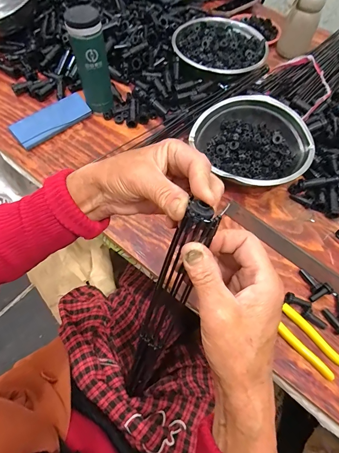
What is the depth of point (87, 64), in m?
0.517
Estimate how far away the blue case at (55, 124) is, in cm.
58.8
